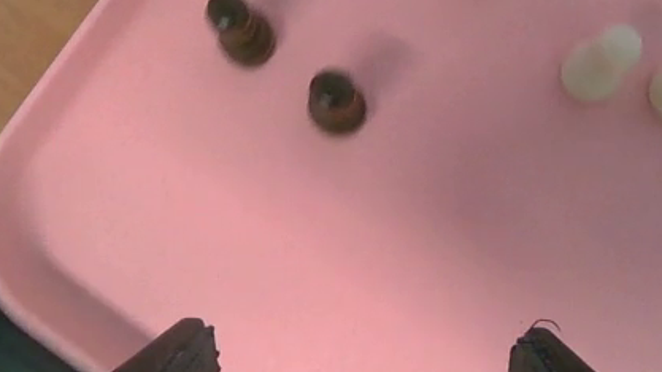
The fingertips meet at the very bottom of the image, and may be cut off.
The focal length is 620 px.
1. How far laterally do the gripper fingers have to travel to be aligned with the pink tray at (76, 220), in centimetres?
7.9 centimetres left
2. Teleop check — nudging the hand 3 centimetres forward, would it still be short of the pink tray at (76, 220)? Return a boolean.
true
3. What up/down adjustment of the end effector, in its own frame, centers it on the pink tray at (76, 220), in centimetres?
2.0 centimetres down
